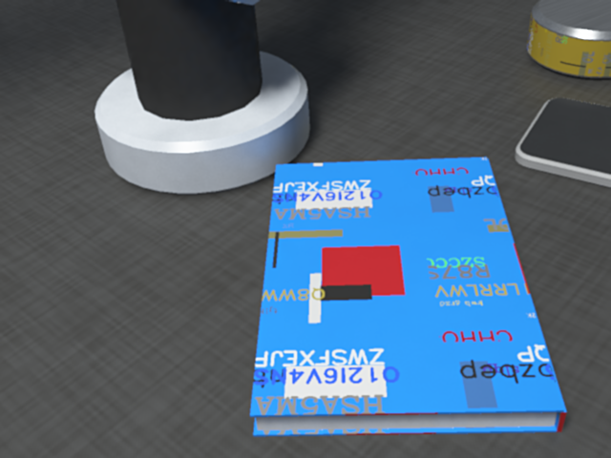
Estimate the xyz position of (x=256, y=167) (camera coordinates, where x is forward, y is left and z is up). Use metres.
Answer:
(0.414, 0.028, 0.035)

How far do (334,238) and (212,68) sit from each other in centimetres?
11.9

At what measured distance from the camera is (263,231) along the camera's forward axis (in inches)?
15.27

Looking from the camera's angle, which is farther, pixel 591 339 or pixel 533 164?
pixel 533 164

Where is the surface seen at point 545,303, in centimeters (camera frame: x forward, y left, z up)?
(33.4, -11.0, -3.4)

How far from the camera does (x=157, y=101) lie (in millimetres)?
413

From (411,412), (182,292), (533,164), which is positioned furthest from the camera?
(533,164)

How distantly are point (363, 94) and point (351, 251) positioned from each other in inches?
7.15

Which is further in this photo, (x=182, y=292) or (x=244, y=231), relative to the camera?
(x=244, y=231)

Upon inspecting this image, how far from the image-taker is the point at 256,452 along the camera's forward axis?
0.920 feet

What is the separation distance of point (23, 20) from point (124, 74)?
0.237 m

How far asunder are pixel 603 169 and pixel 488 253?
105 millimetres

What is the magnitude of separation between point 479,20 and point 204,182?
29.9 cm

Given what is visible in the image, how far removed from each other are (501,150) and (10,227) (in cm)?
28.6

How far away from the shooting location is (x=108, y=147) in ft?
1.395

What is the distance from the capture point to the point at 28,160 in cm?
45.8

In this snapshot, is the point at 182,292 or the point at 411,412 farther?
the point at 182,292

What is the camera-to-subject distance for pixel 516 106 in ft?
1.558

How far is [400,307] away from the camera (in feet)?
1.045

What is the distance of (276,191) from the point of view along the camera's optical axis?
1.289ft

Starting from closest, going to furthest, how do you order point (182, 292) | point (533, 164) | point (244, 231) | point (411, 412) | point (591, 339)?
point (411, 412) < point (591, 339) < point (182, 292) < point (244, 231) < point (533, 164)

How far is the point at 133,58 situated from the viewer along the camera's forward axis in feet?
1.336

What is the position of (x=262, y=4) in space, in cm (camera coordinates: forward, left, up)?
(63.9, 3.8, 19.7)
